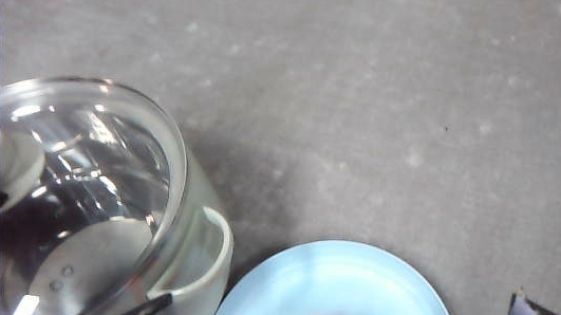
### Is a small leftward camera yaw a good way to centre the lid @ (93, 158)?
Yes

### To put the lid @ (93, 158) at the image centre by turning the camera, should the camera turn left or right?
Left

